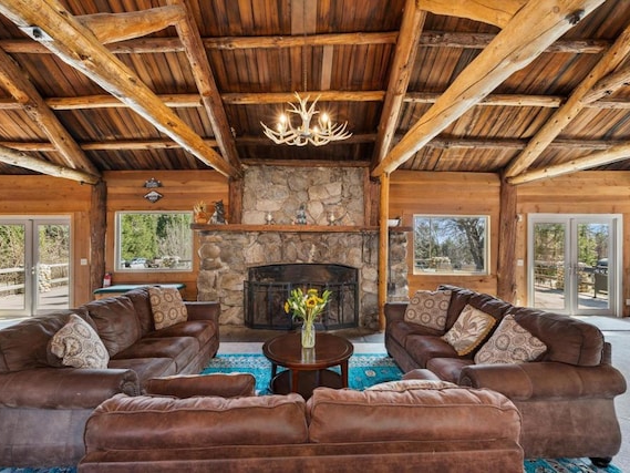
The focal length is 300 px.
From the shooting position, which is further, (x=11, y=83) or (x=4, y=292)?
(x=4, y=292)

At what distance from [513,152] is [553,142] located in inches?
22.4

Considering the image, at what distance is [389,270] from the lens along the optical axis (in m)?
5.23

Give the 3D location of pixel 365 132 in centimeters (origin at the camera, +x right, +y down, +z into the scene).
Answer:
(84, -172, 489)

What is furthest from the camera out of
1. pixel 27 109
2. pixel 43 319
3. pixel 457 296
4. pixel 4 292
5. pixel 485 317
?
pixel 4 292

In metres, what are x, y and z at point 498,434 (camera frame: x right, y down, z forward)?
(0.66, 0.72, 1.08)

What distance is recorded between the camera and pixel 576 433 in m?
1.92

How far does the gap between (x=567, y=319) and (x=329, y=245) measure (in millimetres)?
3379

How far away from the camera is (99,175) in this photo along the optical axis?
5417 millimetres

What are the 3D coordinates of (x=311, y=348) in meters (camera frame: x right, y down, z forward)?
(-0.03, 1.02, 2.69)

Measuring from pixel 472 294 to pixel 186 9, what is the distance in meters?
4.36

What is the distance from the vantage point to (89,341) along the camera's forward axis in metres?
2.13

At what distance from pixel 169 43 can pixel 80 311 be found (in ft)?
10.1

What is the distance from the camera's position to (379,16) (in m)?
3.40

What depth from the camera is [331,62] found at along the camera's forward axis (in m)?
3.83

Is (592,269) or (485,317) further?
(592,269)

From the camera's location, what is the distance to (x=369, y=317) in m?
5.08

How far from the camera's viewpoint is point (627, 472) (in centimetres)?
192

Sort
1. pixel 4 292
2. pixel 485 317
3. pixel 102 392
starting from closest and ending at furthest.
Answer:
pixel 102 392, pixel 485 317, pixel 4 292

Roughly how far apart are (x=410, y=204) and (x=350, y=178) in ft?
4.39

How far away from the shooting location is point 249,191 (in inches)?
212

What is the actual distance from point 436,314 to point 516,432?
228 centimetres
